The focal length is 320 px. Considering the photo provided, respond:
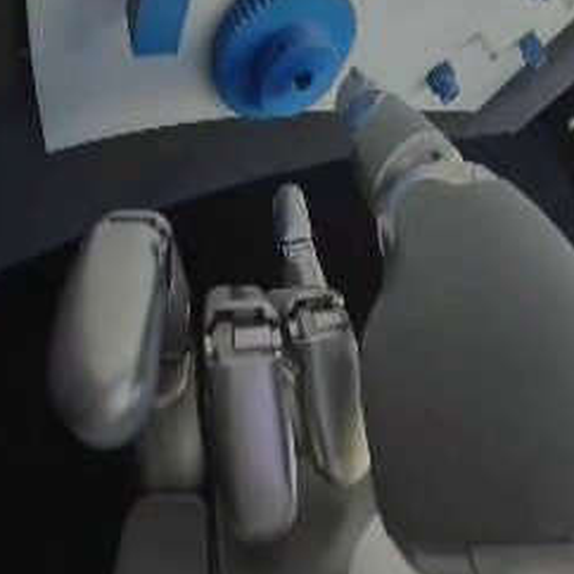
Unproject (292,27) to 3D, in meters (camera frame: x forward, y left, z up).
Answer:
(0.100, 0.002, 0.073)

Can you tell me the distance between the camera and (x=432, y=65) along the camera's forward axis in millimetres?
185

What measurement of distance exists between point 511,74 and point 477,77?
75 millimetres

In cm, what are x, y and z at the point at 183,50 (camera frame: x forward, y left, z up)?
(10.5, 4.2, 6.7)

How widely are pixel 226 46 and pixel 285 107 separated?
0.108ft

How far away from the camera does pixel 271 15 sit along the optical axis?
3.71 inches

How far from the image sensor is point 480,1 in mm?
135

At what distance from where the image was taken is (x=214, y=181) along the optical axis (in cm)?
20.5

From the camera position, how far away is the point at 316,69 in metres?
0.11

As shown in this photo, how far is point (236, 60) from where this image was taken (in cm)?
10.5

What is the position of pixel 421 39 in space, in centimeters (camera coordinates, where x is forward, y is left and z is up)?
(15.4, -7.3, 11.8)

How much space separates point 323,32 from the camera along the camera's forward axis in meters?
0.10

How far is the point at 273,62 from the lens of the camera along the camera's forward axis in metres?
0.10

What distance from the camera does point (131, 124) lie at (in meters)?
0.12
